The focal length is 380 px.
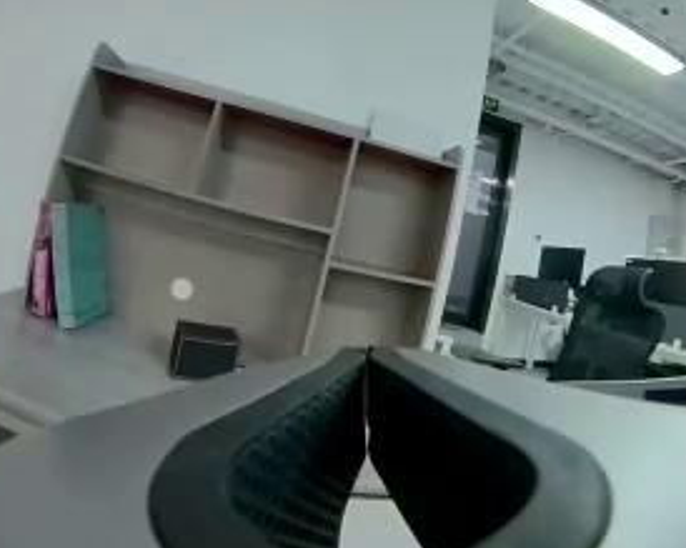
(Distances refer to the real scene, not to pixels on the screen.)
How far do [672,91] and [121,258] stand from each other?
13.250 ft

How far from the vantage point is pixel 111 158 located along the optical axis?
2.634ft

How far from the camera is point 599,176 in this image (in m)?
3.789

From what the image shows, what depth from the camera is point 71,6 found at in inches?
27.80

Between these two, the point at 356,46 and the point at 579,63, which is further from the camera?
the point at 579,63

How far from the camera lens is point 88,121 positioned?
0.722 m

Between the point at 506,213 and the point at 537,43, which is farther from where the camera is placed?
the point at 506,213

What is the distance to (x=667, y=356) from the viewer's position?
72.11 inches

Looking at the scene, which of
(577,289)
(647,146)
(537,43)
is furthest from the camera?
(647,146)

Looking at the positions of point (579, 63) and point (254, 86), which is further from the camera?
point (579, 63)

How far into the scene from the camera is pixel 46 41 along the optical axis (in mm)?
714

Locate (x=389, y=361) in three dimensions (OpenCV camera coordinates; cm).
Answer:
(1.3, 2.5, 10.8)

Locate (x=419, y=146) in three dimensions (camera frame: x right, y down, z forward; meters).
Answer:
(0.195, -0.318, 0.902)

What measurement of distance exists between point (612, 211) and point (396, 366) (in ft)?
16.308

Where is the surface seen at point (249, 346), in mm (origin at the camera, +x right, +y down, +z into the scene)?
(-224, 179, 926)

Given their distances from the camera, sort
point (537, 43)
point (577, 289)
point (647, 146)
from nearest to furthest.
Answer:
point (537, 43)
point (577, 289)
point (647, 146)

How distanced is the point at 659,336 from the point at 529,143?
10.172 ft

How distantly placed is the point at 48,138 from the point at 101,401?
66.5 cm

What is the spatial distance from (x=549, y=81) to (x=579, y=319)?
7.433 ft

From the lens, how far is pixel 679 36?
173.8 cm

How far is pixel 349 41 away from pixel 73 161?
2.361ft

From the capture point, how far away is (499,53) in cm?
244.8

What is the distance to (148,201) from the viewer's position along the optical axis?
831 millimetres
